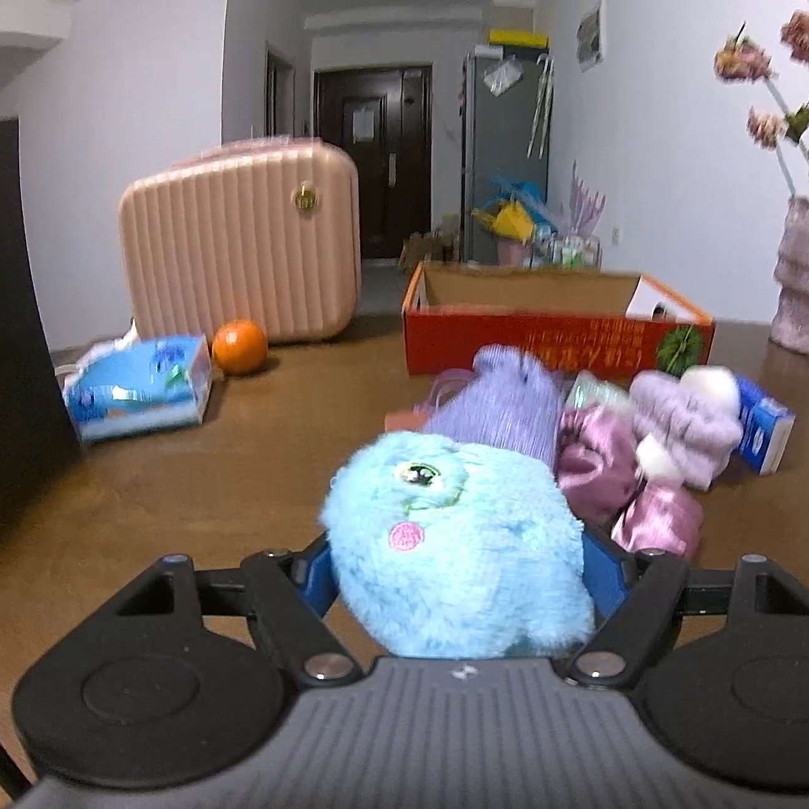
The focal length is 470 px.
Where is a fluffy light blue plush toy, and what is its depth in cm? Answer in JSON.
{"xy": [457, 542], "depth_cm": 11.1}
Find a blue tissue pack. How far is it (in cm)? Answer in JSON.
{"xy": [140, 392], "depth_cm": 33.6}
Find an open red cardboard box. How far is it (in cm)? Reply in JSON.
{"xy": [557, 343], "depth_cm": 44.6}
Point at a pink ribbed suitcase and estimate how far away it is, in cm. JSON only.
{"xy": [239, 249], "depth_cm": 46.2}
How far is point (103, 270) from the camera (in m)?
2.241
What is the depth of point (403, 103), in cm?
384.0
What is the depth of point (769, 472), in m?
0.323
